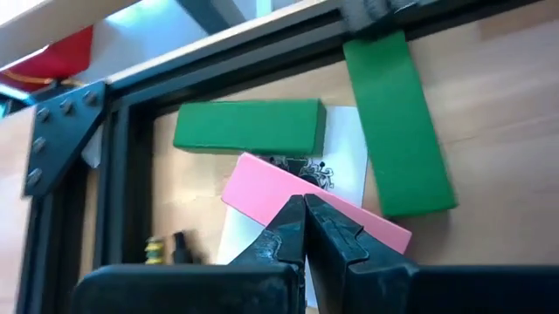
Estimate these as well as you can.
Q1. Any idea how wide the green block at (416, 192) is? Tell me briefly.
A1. Looks like 2.5cm.

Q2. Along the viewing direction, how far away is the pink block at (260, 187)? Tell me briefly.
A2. 11.1cm, roughly.

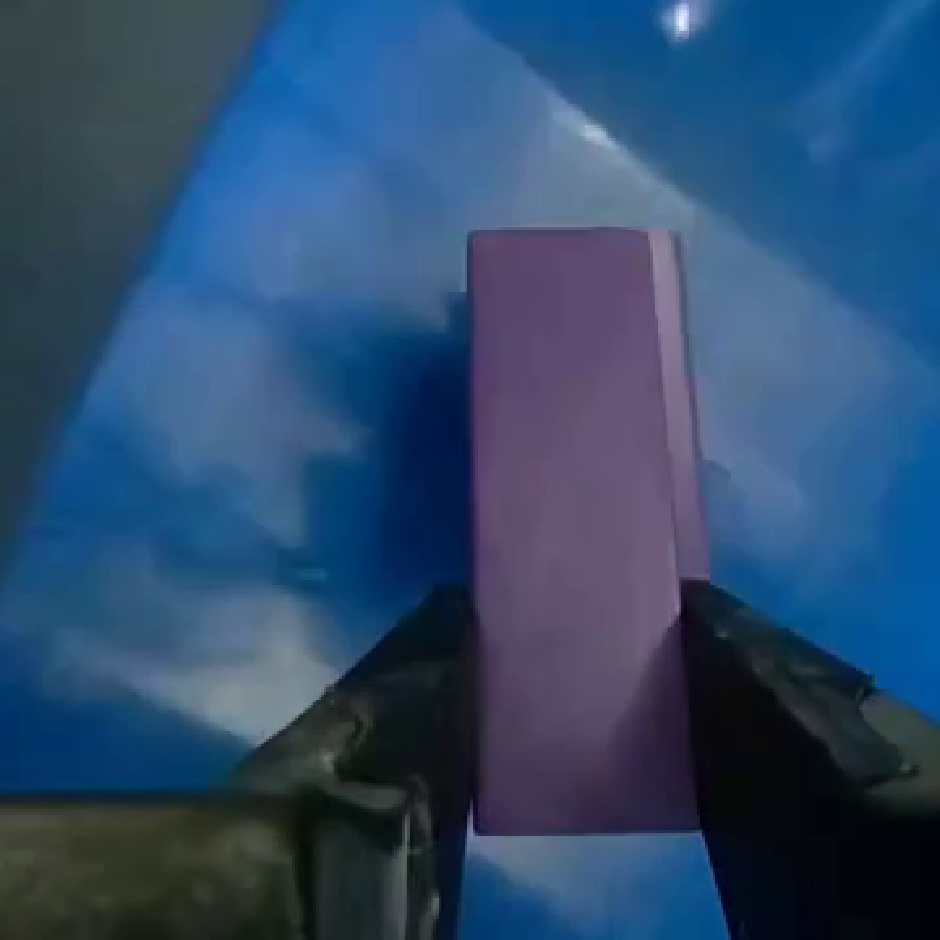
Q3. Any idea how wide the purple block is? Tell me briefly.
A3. Looks like 2.8cm.

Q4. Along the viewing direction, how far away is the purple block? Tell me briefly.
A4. 10.0cm, roughly.

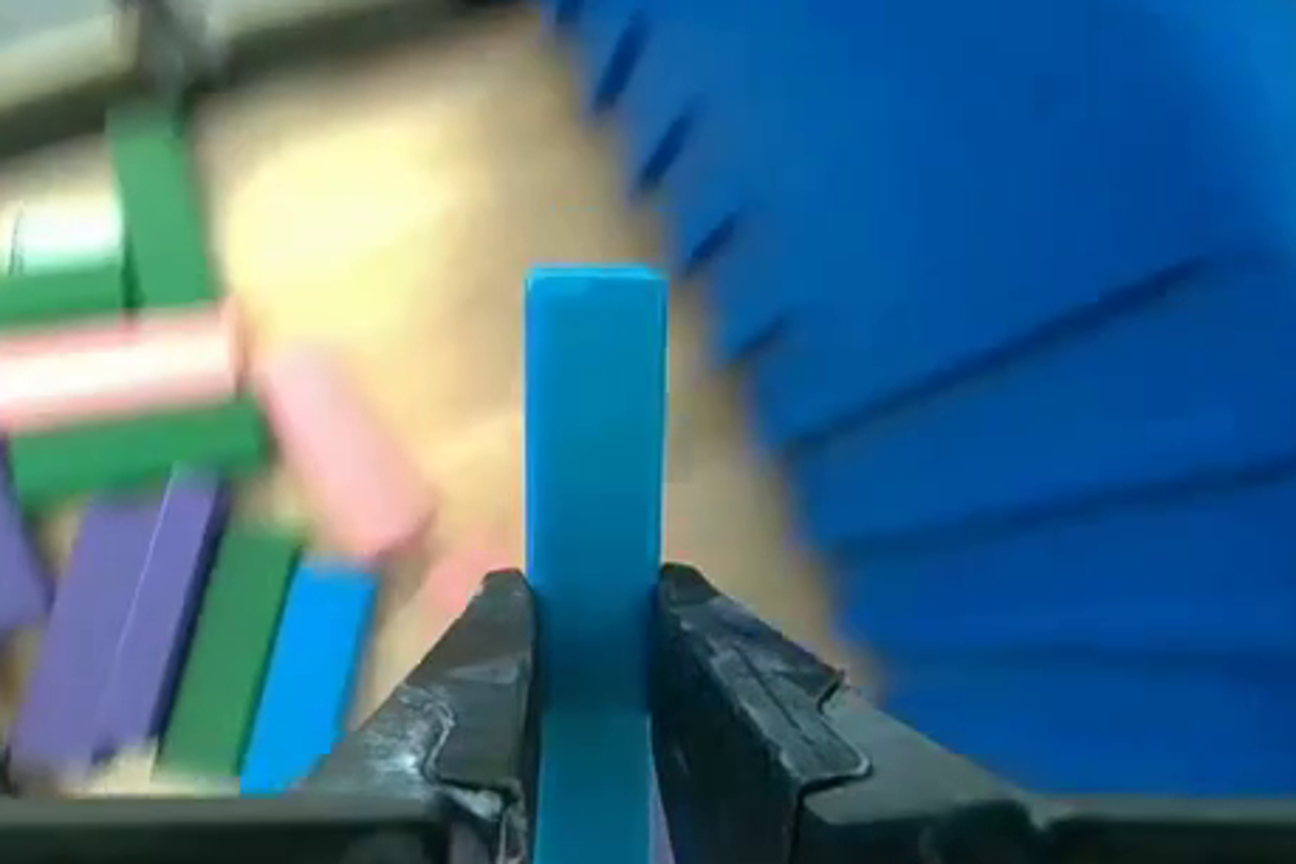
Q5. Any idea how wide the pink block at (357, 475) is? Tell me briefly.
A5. Looks like 3.0cm.

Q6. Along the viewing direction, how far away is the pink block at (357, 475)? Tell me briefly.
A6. 28.8cm, roughly.

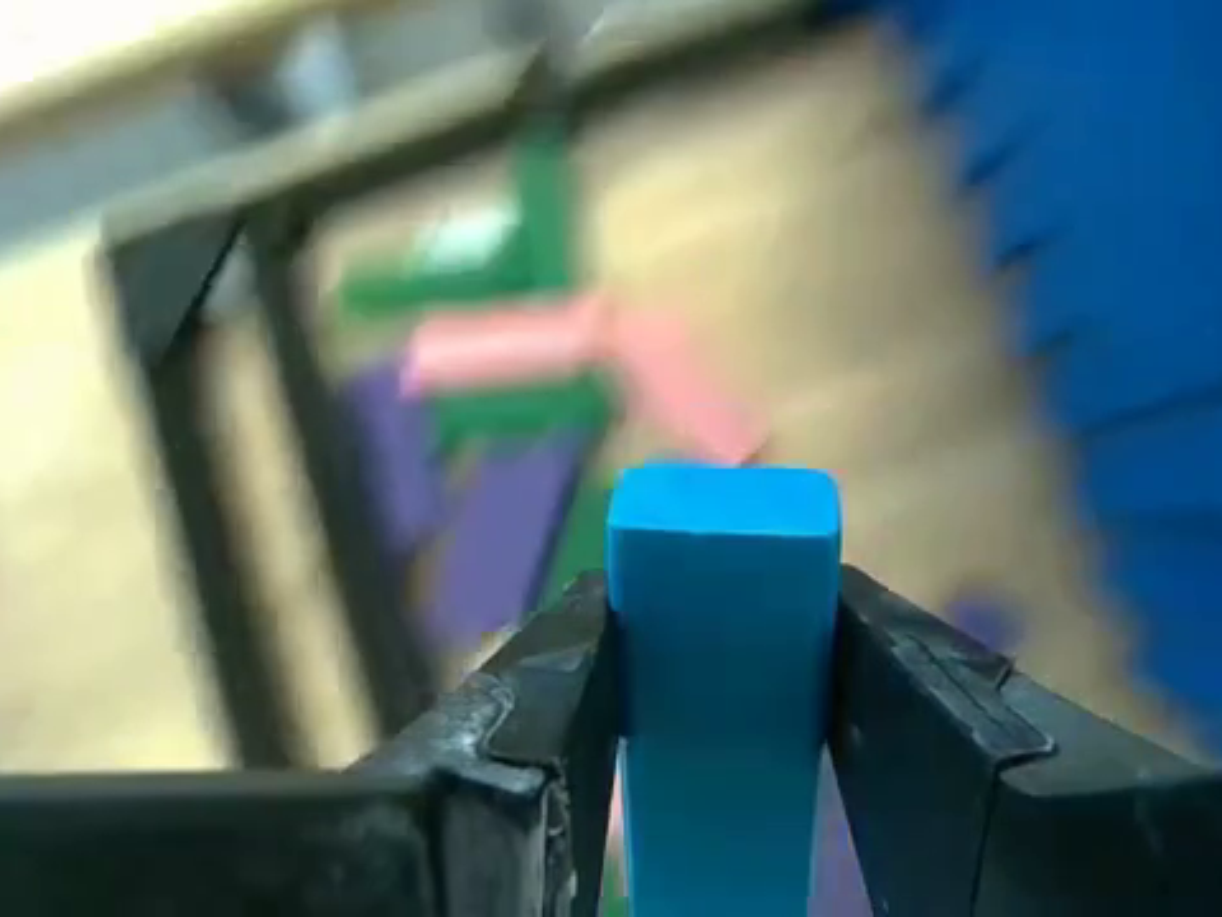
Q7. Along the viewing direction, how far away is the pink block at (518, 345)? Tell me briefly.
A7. 33.1cm, roughly.

